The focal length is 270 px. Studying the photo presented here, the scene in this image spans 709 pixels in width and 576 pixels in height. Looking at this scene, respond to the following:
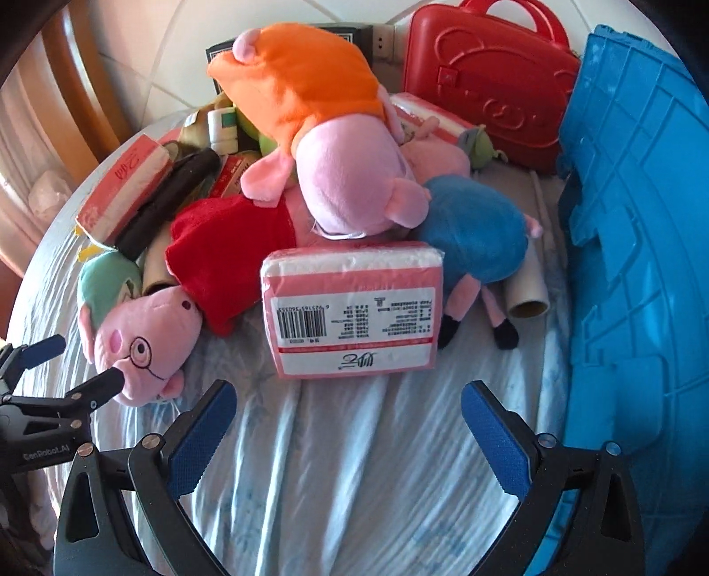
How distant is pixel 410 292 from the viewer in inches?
6.51

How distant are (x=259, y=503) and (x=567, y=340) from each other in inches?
12.73

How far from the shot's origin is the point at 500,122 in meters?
0.281

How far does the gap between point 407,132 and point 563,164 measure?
202 millimetres

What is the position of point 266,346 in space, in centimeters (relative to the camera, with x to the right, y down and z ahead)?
(-7.1, 3.8, 22.5)

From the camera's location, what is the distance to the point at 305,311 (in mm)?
165

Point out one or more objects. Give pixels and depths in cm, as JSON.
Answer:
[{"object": "cardboard tube", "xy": [527, 288], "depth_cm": 20.6}, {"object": "pink tissue pack", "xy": [355, 310], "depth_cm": 16.7}]

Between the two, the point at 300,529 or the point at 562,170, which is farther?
the point at 562,170

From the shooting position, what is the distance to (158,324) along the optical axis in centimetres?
17.0

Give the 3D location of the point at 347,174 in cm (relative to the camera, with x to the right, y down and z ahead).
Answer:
(-0.1, -7.2, 14.1)

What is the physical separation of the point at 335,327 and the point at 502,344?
153mm

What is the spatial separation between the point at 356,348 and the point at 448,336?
0.087 meters

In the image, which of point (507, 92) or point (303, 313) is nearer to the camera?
point (303, 313)

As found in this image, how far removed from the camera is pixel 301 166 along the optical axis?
0.494 ft

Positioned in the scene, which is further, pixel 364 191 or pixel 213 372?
pixel 213 372

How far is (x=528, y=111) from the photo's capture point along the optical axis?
245 mm

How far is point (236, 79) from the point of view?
12.5 centimetres

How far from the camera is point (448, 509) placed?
0.161 metres
